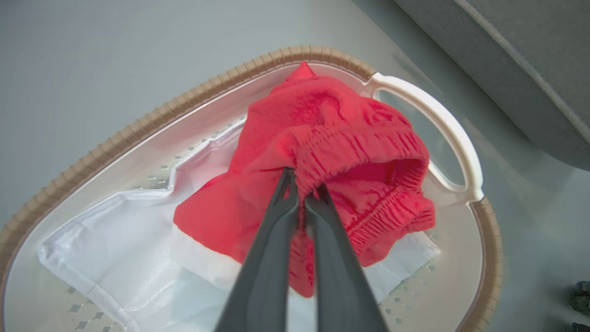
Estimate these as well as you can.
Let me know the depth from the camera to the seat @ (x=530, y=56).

~22.9cm.

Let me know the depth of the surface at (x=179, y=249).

~21.1cm.

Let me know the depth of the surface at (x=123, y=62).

~30.3cm.

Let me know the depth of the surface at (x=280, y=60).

~16.4cm.

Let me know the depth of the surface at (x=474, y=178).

~15.0cm.

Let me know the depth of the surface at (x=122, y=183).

~15.8cm.

